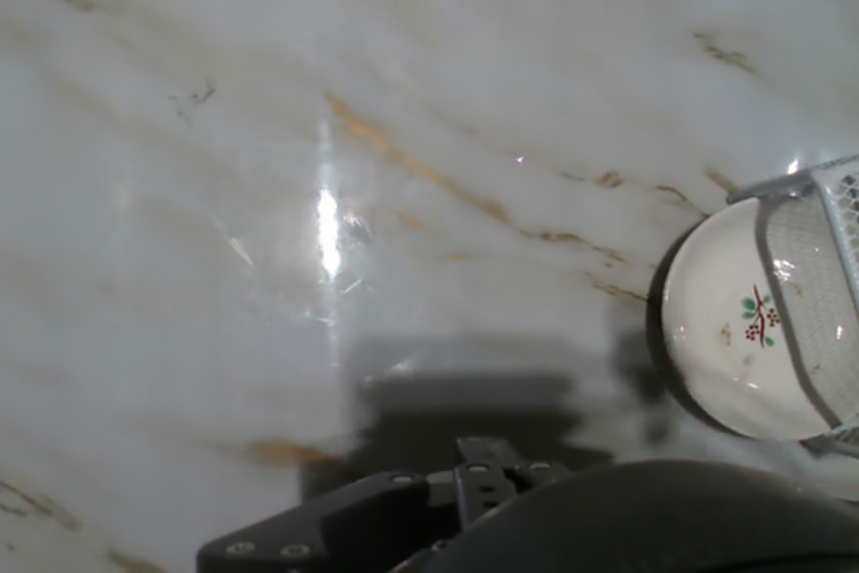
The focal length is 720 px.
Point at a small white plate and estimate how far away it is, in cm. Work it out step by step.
Pixel: (719, 312)
Endpoints: (698, 229), (764, 438)
Span in the image = √((764 − 698)² + (438 − 229)²) = 219 px
Real span ≈ 9.3 cm
Depth = focal length × real span / span in the image = 720 × 9.3 / 219 = 30.6 cm
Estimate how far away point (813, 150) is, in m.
0.321
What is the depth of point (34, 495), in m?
0.310
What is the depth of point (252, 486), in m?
0.313
